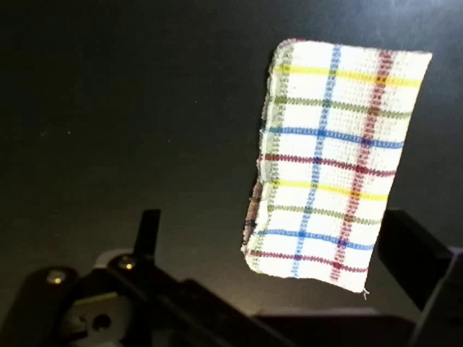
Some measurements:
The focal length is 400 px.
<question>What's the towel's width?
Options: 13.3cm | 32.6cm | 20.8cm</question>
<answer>13.3cm</answer>
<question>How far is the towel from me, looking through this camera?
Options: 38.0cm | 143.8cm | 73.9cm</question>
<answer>38.0cm</answer>
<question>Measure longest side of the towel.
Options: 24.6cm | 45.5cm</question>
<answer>24.6cm</answer>
